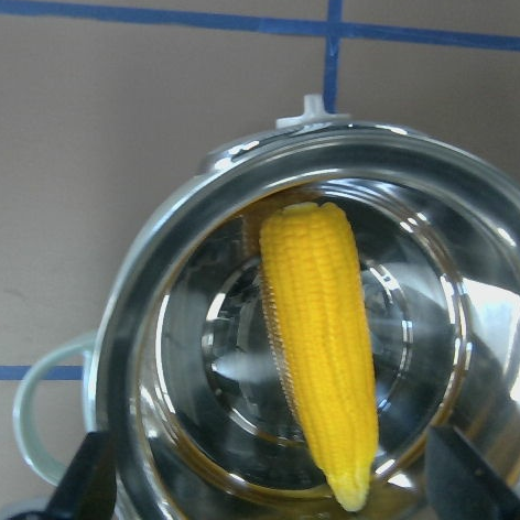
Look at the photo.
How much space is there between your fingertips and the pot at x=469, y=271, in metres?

roughly 0.172 m

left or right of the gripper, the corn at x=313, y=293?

The answer is right.

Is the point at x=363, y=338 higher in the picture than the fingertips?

Yes.

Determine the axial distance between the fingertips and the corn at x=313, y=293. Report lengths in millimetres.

Approx. 102 mm.

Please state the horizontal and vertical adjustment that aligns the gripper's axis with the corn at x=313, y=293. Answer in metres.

You'd move 0.032 m right and 0.029 m up.

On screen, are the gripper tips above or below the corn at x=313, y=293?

In the 2D image, the gripper tips are below the corn at x=313, y=293.

